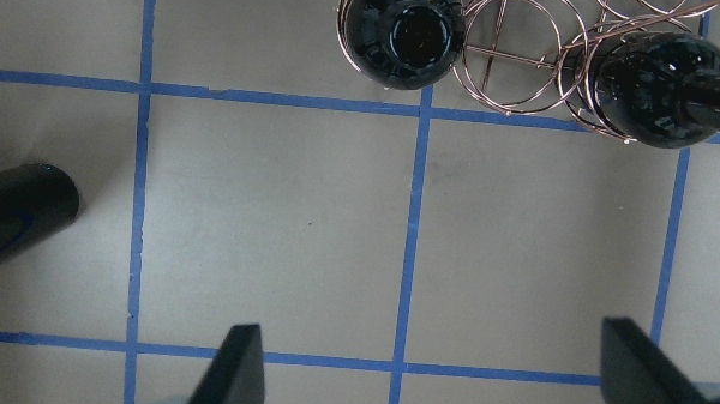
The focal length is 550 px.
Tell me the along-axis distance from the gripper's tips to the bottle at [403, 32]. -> 7.3 centimetres
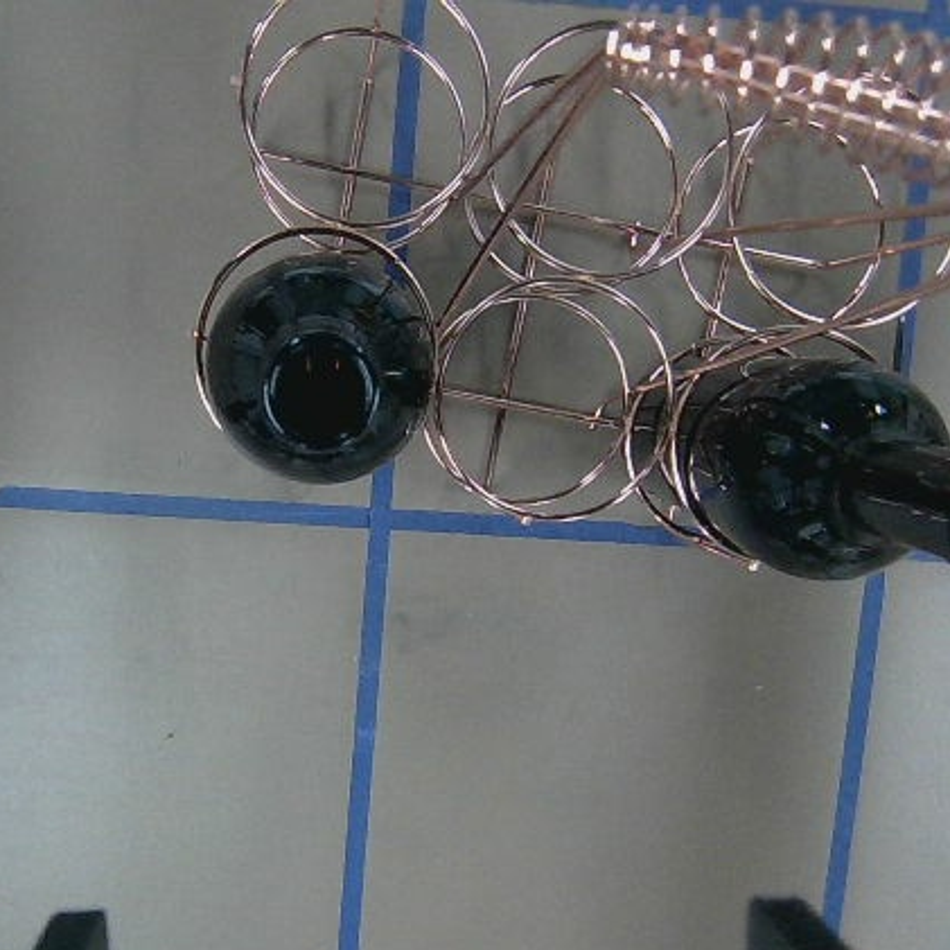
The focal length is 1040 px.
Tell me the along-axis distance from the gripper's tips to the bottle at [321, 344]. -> 6.8 centimetres
